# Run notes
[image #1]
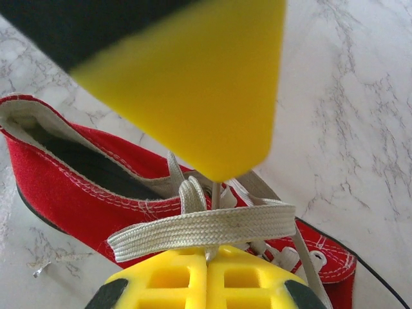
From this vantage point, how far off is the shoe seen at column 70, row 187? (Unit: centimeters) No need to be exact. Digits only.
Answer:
12
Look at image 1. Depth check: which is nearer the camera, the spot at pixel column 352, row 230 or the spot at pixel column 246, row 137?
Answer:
spot at pixel column 246, row 137
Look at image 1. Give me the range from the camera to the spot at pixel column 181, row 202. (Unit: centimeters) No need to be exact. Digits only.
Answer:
10
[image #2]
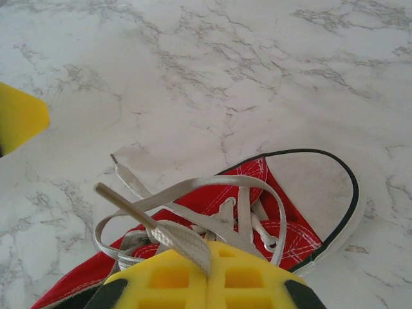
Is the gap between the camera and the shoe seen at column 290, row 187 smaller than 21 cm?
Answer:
Yes.
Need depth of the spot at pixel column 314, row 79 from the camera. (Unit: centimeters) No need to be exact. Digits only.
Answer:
25
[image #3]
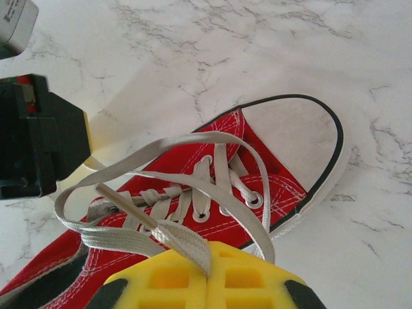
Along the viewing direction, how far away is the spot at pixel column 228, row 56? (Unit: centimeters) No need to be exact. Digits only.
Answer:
23
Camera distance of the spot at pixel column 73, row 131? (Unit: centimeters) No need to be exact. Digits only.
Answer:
17
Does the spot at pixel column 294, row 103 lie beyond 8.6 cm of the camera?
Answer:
Yes.
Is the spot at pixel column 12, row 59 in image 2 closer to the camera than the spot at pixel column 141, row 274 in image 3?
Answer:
No.
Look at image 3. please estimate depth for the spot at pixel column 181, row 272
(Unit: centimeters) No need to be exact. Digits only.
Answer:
7
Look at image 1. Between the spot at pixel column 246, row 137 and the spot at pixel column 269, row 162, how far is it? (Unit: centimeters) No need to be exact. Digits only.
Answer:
17
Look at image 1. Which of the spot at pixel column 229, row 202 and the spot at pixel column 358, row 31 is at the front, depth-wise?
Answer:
spot at pixel column 229, row 202
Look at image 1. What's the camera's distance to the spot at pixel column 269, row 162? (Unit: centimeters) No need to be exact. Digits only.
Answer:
22
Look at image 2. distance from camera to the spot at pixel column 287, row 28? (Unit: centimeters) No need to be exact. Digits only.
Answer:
29
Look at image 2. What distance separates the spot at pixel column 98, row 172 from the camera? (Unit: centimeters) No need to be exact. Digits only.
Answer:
26
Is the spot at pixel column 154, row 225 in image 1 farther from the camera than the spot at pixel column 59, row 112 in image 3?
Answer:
No.
